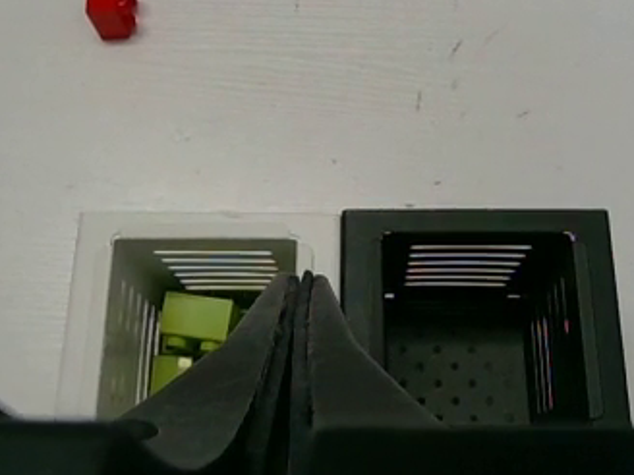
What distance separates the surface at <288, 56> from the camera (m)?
It's about 0.477 m away.
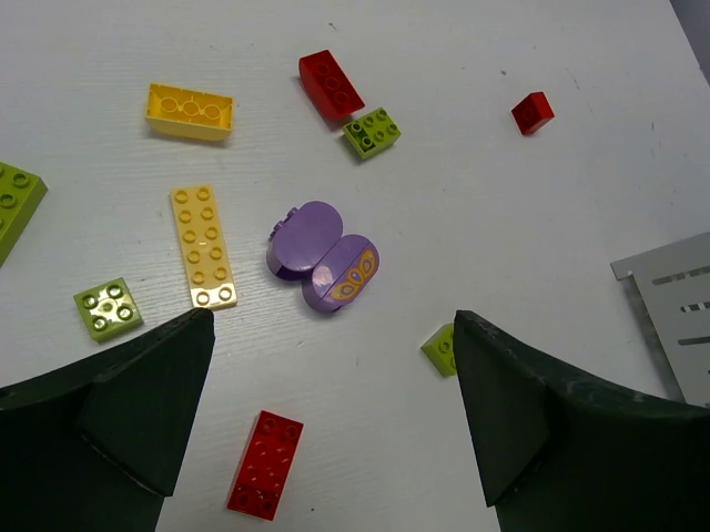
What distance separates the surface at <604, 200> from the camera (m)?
It's about 0.496 m away.
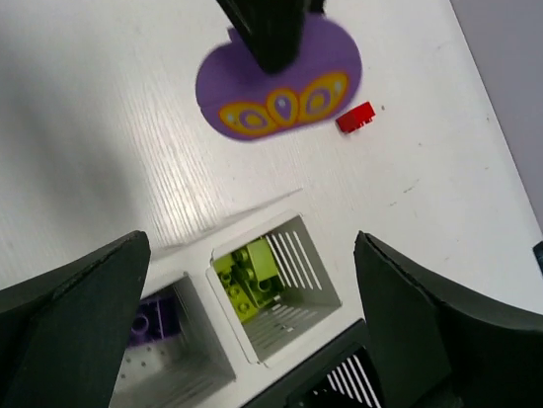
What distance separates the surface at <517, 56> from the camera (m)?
It's about 0.549 m away.
